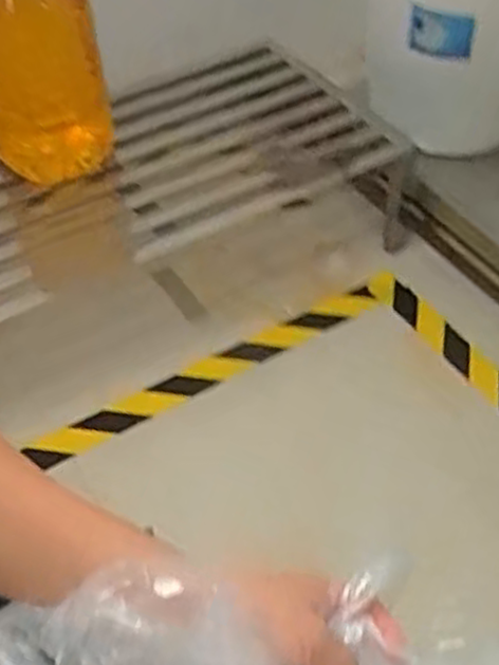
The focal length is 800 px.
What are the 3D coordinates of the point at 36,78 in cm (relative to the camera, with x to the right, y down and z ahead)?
(-42.4, -49.9, 166.4)

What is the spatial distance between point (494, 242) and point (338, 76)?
3.061 ft

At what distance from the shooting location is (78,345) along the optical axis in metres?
1.931

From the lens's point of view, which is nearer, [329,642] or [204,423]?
[329,642]

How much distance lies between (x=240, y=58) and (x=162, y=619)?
216.9cm

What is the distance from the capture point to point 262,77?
2.173 meters

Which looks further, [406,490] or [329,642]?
[406,490]

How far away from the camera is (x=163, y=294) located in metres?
1.926

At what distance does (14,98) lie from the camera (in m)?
1.669

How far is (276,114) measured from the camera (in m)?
2.073

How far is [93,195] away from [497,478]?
1.080 m

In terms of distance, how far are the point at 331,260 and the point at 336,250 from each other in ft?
0.121

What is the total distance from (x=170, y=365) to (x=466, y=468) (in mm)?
715

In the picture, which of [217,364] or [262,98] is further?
[262,98]

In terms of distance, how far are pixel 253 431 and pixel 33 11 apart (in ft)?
3.131

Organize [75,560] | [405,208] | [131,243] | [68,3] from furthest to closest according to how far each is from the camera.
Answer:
[405,208]
[131,243]
[68,3]
[75,560]

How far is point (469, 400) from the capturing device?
1.774 metres

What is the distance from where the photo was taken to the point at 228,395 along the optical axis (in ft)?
5.934

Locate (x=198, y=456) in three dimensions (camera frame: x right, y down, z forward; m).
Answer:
(-0.113, 0.275, 1.755)

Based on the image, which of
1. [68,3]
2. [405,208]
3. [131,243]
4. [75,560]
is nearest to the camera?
[75,560]

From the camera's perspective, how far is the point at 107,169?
183.4 centimetres

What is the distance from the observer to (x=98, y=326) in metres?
1.934

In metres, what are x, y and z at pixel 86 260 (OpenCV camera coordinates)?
(-0.387, -0.166, 1.932)
